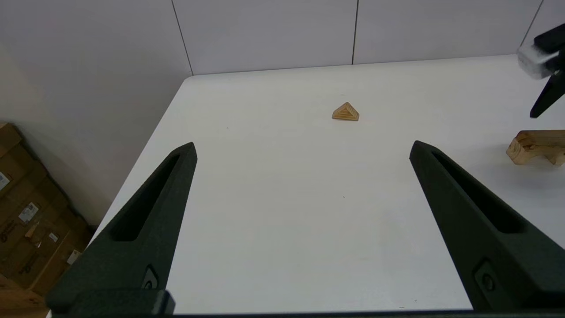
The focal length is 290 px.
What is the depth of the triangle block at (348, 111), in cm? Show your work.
True span ~ 4.0 cm
Endpoints: (335, 110), (357, 112)
Span in pixels = sqrt((357 - 335)**2 + (112 - 110)**2) = 22 px
Depth = focal length * true span / span in pixels = 290 * 4.0 / 22 = 52.7 cm
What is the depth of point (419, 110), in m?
0.53
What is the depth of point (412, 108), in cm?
53.8
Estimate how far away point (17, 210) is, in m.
0.90
